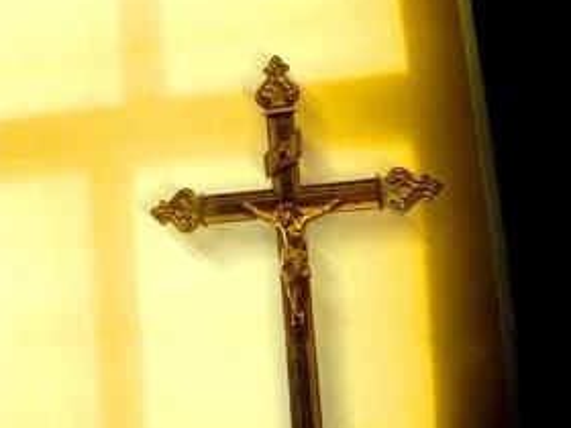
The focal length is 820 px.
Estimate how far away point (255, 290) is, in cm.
80.0
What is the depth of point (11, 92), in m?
0.890
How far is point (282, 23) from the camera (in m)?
0.833
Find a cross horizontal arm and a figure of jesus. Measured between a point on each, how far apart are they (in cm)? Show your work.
Cross horizontal arm: pixel (306, 196), depth ≈ 72.2 cm
Figure of jesus: pixel (292, 245), depth ≈ 71.0 cm
Gap in the image plane ≈ 4.4 cm
Depth gap = 72.2 - 71.0 = 1.2 cm
Distance = √(gap in the image plane² + depth gap²) = √(4.4² + 1.2²) = 4.6 cm
